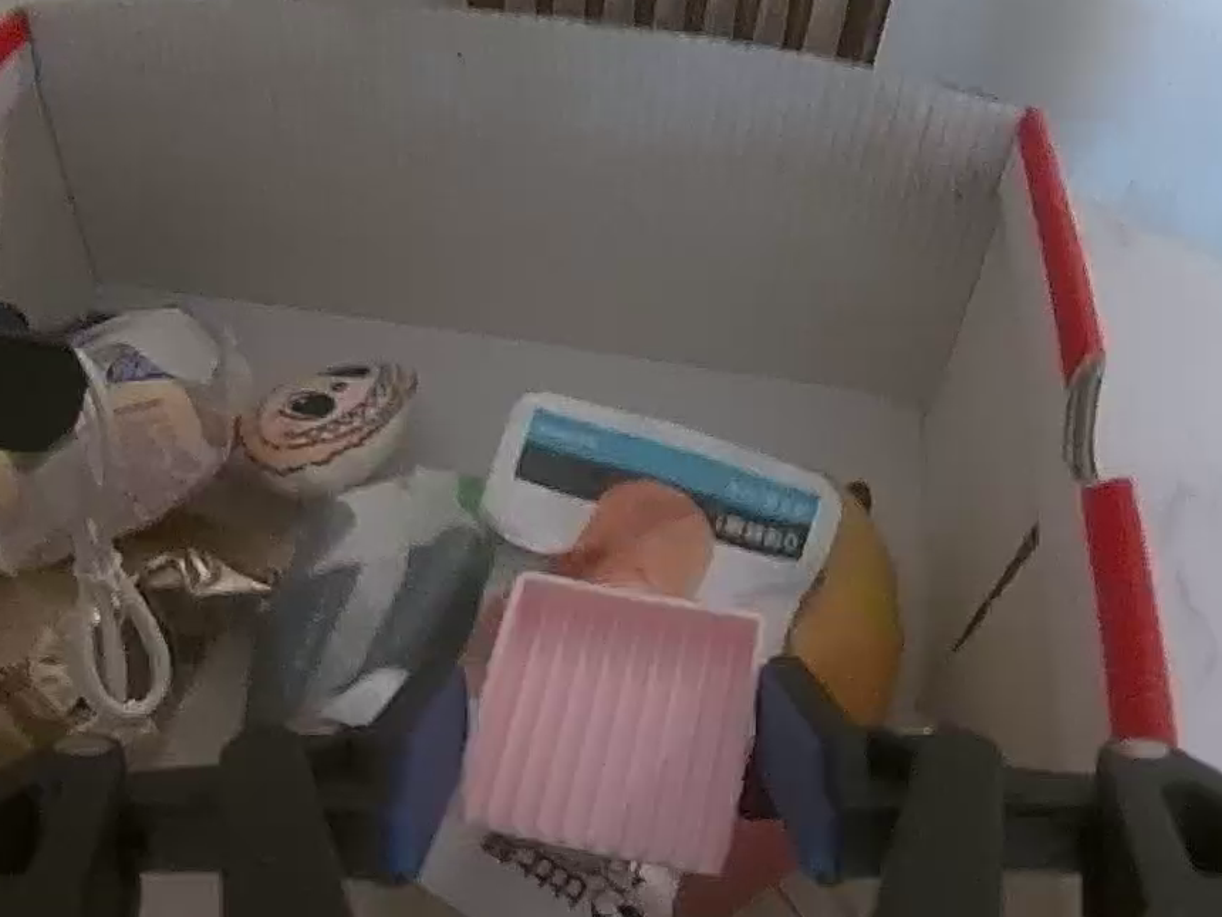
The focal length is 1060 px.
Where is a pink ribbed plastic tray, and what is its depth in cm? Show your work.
Position in the image: (608, 714)
Edges: (588, 851), (638, 592)
Size in the image = sqrt((638 - 588)^2 + (851 - 592)^2) = 264 px
Real size: about 3.6 cm
Distance = focal length * real size / size in the image = 1060 * 3.6 / 264 = 14.5 cm
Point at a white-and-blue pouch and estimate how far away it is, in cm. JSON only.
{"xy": [581, 445], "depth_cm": 21.6}
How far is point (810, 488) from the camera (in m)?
0.217
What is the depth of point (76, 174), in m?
0.288
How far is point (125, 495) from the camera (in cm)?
21.4
